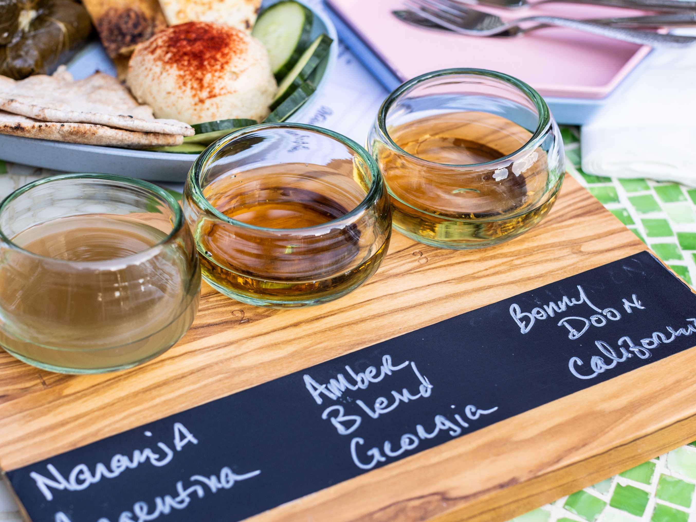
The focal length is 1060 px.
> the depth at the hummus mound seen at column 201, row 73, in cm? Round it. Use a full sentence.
The hummus mound seen at column 201, row 73 lies at roughly 46 centimetres from the camera.
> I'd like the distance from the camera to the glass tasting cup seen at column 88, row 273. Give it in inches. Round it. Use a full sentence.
The estimated depth of the glass tasting cup seen at column 88, row 273 from the camera is 12 inches.
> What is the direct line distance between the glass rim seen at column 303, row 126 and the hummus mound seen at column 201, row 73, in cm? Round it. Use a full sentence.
Taking depth into account, the glass rim seen at column 303, row 126 and the hummus mound seen at column 201, row 73 are 10 centimetres apart.
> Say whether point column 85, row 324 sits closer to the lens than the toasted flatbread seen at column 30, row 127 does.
yes
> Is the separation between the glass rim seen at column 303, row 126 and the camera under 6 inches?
no
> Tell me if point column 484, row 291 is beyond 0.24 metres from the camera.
yes
